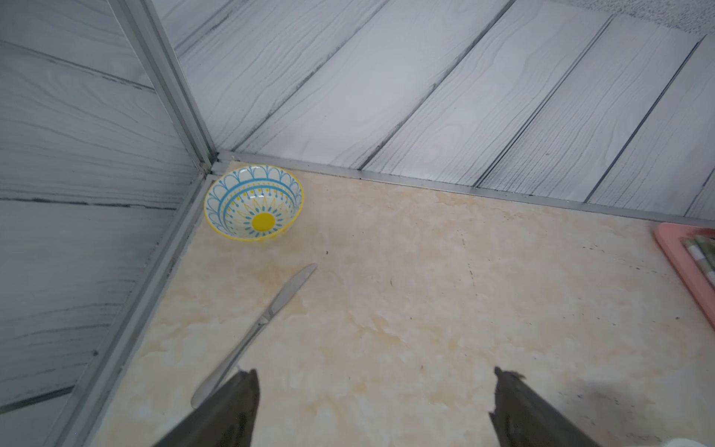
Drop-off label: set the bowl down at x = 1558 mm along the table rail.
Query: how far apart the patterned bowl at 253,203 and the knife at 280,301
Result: 15.0 cm
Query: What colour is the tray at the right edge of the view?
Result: Pinkish red
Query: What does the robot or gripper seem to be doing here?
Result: It seems to be getting ready to handle the tableware on the table.
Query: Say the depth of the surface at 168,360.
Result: 26.2 cm
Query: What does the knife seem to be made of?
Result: Metal
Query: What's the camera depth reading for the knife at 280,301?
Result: 30.9 cm
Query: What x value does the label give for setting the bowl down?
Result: 1558 mm
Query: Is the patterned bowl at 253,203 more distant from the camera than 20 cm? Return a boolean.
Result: true
